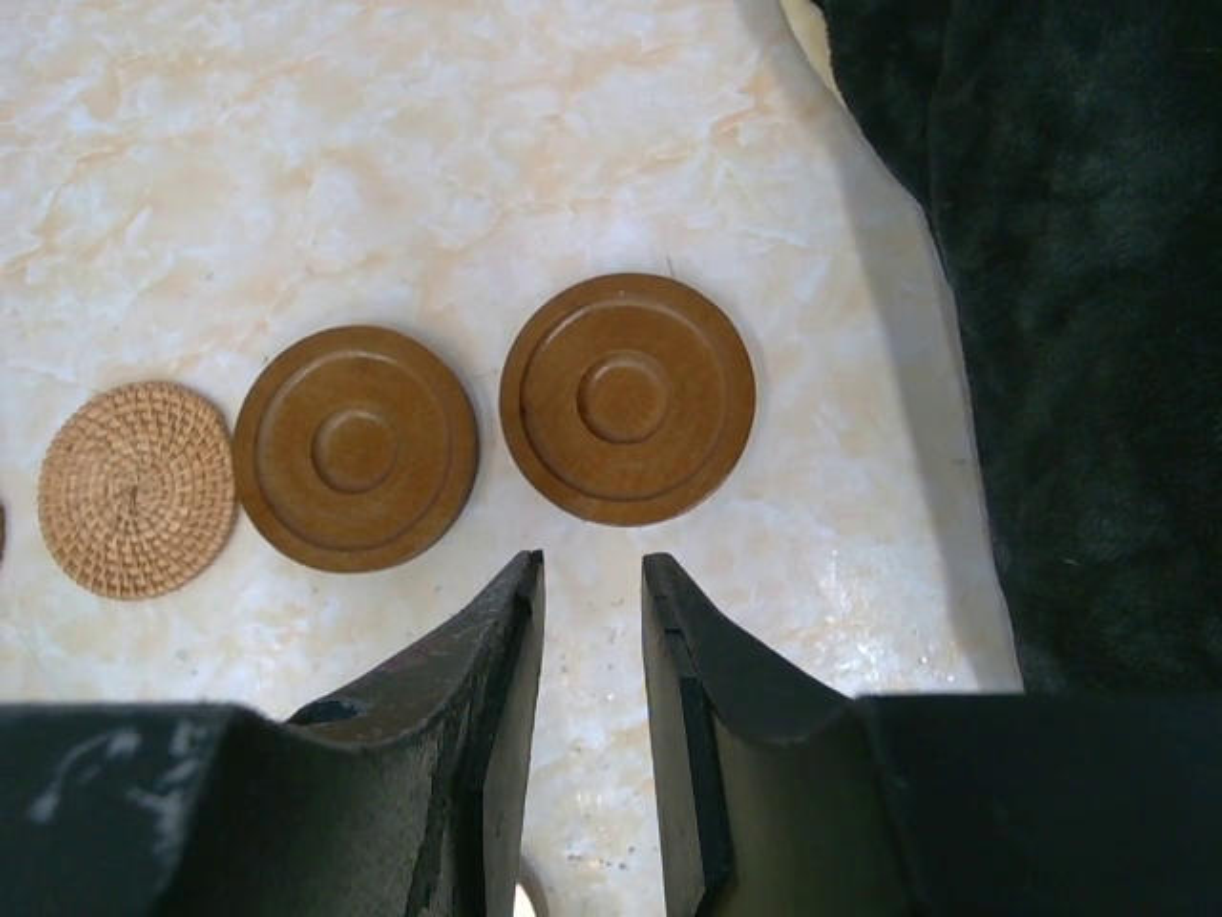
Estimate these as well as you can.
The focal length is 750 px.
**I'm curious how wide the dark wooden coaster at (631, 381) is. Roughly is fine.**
approx. 0.11 metres

